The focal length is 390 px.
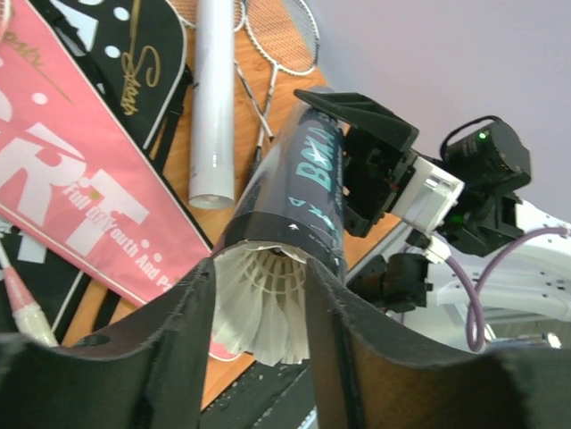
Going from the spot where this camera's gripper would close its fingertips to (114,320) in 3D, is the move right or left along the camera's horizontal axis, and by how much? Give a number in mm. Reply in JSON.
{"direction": "left", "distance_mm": 197}

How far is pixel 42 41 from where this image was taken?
470 millimetres

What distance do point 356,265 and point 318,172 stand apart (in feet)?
1.772

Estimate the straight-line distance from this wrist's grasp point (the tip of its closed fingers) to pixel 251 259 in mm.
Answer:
28

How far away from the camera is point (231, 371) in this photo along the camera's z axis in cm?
53.0

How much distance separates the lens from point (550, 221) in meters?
0.469

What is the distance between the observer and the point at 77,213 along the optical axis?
44.0cm

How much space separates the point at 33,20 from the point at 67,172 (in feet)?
0.684

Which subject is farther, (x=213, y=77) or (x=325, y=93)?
(x=213, y=77)

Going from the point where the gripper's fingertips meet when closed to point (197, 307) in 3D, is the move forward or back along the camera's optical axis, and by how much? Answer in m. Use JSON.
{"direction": "back", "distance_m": 0.056}

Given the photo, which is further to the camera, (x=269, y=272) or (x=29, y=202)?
(x=29, y=202)

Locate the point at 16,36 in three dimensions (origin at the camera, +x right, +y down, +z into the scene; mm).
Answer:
(-332, -220, 455)

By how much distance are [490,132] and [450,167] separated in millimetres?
48

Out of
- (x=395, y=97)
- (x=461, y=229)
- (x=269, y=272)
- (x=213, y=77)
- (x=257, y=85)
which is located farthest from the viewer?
(x=395, y=97)

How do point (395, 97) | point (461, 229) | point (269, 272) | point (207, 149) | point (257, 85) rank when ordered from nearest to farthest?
point (269, 272) < point (461, 229) < point (207, 149) < point (257, 85) < point (395, 97)

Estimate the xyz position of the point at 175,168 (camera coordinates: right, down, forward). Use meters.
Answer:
(-0.165, -0.068, 0.568)

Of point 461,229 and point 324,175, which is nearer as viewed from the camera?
point 324,175

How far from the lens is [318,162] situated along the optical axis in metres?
0.251

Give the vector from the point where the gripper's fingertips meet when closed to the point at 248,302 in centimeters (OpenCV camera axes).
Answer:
(-0.7, 2.1, 2.5)

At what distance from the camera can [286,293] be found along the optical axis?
178 millimetres

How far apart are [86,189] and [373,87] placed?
66.1cm

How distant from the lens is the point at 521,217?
1.487ft

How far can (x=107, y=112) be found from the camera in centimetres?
49.8

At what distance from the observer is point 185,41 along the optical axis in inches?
24.40

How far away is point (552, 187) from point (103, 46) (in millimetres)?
809

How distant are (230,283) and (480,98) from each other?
29.65 inches

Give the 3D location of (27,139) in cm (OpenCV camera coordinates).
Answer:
(-29.9, -8.6, 42.7)
